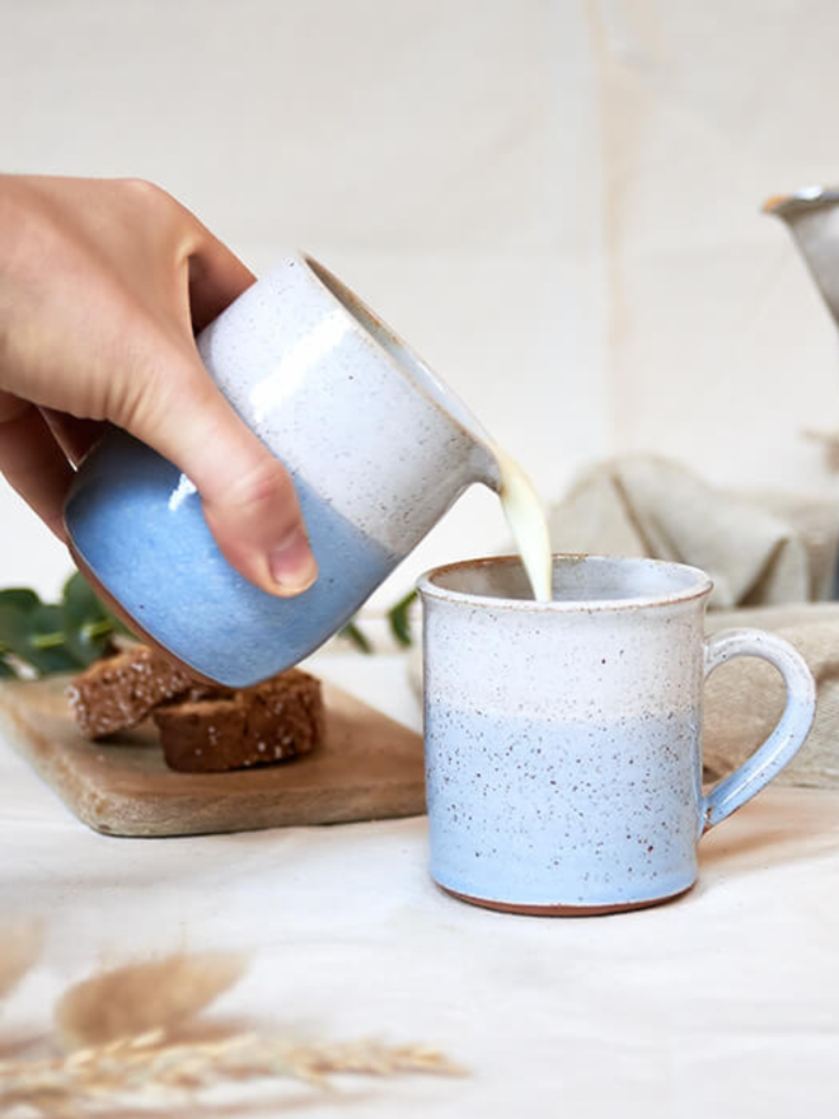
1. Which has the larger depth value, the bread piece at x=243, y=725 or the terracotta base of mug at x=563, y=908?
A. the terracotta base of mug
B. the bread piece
B
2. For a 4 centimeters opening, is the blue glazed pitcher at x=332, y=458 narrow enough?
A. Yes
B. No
B
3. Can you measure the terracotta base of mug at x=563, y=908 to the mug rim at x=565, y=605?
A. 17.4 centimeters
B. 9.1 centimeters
B
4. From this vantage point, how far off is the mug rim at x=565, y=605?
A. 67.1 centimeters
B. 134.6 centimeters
A
